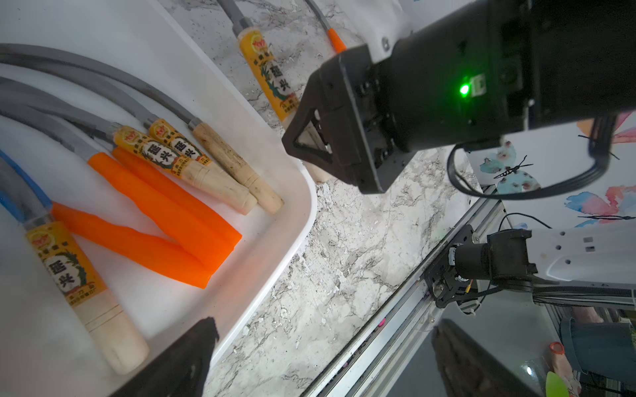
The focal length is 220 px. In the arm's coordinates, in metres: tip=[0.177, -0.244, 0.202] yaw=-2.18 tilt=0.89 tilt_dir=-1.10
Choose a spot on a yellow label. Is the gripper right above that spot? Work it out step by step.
Yellow label: pixel (259, 57)
Going straight down, the gripper lands at: (250, 299)
Offset right in the image ≈ -0.026 m (measured parallel to the ground, though from here the point appears right of the landing spot)
Offset up in the image ≈ 0.168 m
Image right, in the arm's axes = (cos(yaw), sin(yaw)) = (cos(-2.18), sin(-2.18)) = (-0.572, -0.820)
Image up, in the arm's axes = (-sin(yaw), cos(yaw)) = (0.820, -0.572)
Move = offset right * image right + offset up * image up = -0.026 * (-0.572, -0.820) + 0.168 * (0.820, -0.572) = (0.153, -0.075) m
Target = tip + move = (0.177, -0.244) + (0.153, -0.075) = (0.330, -0.319) m
Distance to move = sqrt(0.153^2 + (-0.075)^2) = 0.170 m
Lined up (within 0.02 m)? 0.170 >= 0.02, so no
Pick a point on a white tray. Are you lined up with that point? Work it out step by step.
White tray: pixel (127, 33)
Going straight down, the gripper lands at: (250, 299)
Offset right in the image ≈ -0.146 m
Offset up in the image ≈ 0.262 m
Image right, in the arm's axes = (cos(yaw), sin(yaw)) = (cos(-2.18), sin(-2.18)) = (-0.572, -0.820)
Image up, in the arm's axes = (-sin(yaw), cos(yaw)) = (0.820, -0.572)
Move = offset right * image right + offset up * image up = -0.146 * (-0.572, -0.820) + 0.262 * (0.820, -0.572) = (0.298, -0.030) m
Target = tip + move = (0.177, -0.244) + (0.298, -0.030) = (0.475, -0.274) m
Distance to move = sqrt(0.298^2 + (-0.030)^2) = 0.300 m
Lined up (within 0.02 m)? 0.300 >= 0.02, so no
